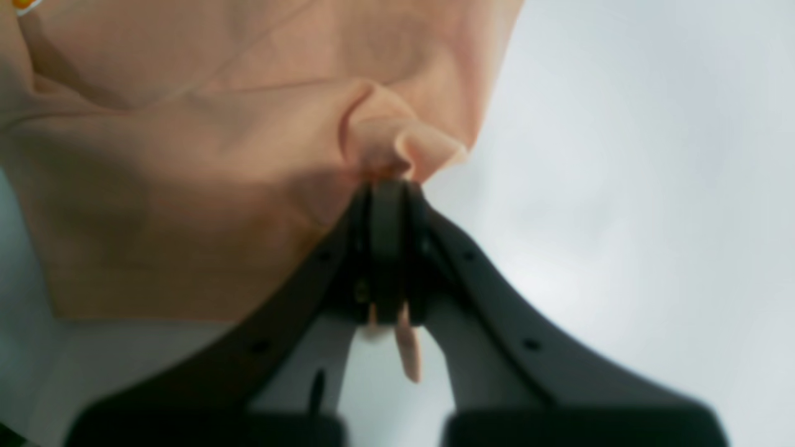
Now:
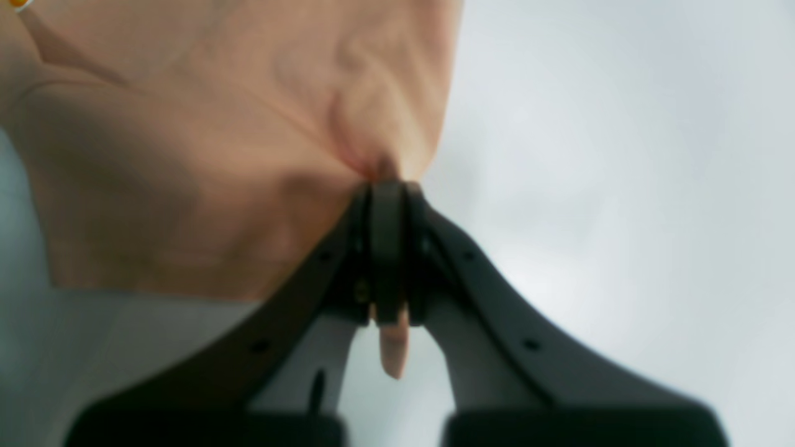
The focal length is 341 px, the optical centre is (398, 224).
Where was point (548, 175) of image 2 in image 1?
[575, 128]
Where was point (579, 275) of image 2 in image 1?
[605, 236]
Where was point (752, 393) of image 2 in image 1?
[778, 363]
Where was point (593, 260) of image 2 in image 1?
[620, 220]
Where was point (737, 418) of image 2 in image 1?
[761, 387]
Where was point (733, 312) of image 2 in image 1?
[763, 278]
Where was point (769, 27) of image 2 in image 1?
out of view
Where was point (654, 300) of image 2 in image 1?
[682, 264]
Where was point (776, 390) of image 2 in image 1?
out of view
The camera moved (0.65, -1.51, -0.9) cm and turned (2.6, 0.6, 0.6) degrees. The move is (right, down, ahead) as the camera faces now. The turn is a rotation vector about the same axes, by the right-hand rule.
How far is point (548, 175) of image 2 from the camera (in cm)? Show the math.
In image 1: (575, 128)
Lens distortion: small
Without the rotation = (575, 128) rotated by (-2.6, -0.6, -0.6) degrees = (568, 143)
Parallax in y = 143 - 175 = -32 px
Pixels from centre = 143 - 224 = -81 px
Depth = (focal length · move down - pixels from centre · move ahead) / parallax = (341 · (-1.51) - (-81) · (-0.9)) / (-32) = (-514.91 - 72.9) / (-32) = -587.81 / (-32) = 18.4 cm
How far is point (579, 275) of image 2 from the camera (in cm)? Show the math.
In image 1: (605, 236)
Lens distortion: small
Without the rotation = (605, 236) rotated by (-2.6, -0.6, -0.6) degrees = (601, 249)
Parallax in y = 249 - 275 = -26 px
Pixels from centre = 249 - 224 = 25 px
Depth = (focal length · move down - pixels from centre · move ahead) / parallax = (341 · (-1.51) - 25 · (-0.9)) / (-26) = (-514.91 - (-22.5)) / (-26) = -492.41 / (-26) = 18.9 cm
